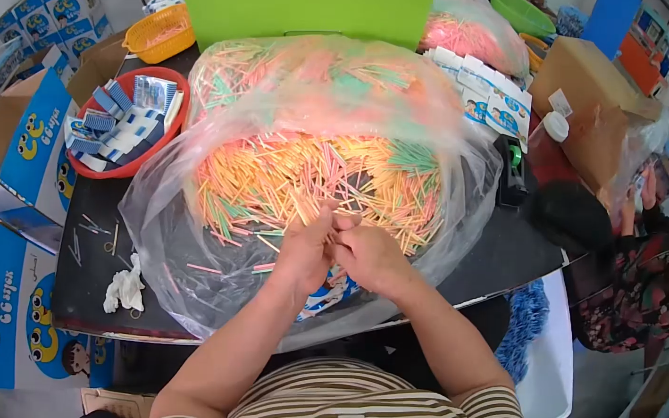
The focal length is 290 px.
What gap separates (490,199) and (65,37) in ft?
7.932

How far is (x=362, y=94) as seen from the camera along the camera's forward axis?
0.513m

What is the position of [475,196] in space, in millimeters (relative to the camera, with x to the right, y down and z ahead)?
(260, -17, 494)

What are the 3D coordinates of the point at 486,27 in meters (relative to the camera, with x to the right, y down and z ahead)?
(0.481, -0.513, 0.662)

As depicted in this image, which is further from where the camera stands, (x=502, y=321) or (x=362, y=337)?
(x=362, y=337)

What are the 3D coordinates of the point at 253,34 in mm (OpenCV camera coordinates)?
(-191, -433, 612)

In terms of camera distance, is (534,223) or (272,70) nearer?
(272,70)

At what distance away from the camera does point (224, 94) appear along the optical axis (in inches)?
17.94

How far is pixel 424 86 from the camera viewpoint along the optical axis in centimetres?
53.9

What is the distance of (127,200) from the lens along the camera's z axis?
345 millimetres

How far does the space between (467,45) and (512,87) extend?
17.8 centimetres

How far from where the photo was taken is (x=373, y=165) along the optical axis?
1.802 ft

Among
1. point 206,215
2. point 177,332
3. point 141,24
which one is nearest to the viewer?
point 177,332

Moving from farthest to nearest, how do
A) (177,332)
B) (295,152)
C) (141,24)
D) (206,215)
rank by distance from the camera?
(141,24) → (295,152) → (206,215) → (177,332)

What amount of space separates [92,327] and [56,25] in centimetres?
207.9

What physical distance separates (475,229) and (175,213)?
521mm

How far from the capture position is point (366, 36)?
67.1 cm

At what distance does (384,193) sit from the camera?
0.527 meters

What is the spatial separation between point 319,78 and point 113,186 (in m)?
0.467

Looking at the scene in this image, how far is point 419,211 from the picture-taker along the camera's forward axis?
513 millimetres

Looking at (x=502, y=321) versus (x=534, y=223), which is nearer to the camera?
(x=502, y=321)

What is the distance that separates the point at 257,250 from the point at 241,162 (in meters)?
0.158

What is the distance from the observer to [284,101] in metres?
0.470
